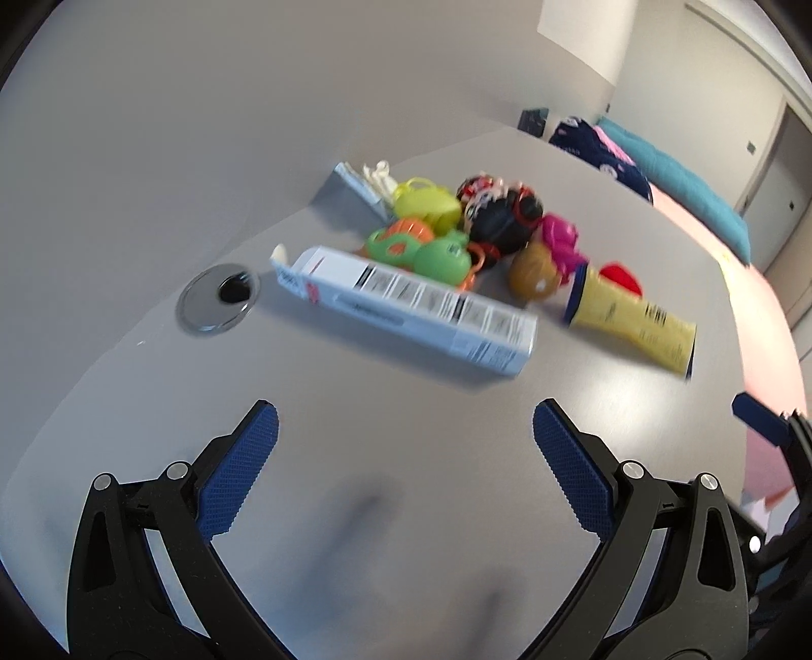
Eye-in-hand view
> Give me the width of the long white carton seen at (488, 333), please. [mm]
35 mm.
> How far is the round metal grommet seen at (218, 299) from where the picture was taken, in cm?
18.4 cm.
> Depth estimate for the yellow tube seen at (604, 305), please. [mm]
186 mm.
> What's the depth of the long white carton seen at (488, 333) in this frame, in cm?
15.8 cm.
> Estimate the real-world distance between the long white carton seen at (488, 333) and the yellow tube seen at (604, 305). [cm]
10.0 cm.
